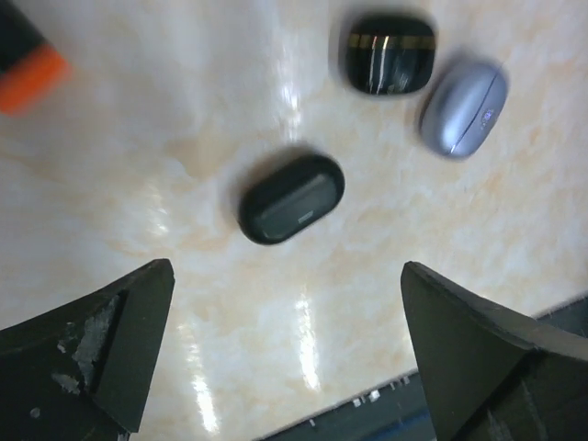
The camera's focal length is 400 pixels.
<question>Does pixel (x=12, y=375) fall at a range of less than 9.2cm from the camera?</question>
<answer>yes</answer>
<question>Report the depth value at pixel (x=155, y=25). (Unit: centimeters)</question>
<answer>18.0cm</answer>
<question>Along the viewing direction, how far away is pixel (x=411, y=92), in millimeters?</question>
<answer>228mm</answer>
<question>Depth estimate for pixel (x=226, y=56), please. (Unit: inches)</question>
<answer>7.8in</answer>
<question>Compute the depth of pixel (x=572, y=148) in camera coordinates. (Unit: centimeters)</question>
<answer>34.3cm</answer>
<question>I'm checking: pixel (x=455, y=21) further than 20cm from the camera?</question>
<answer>yes</answer>
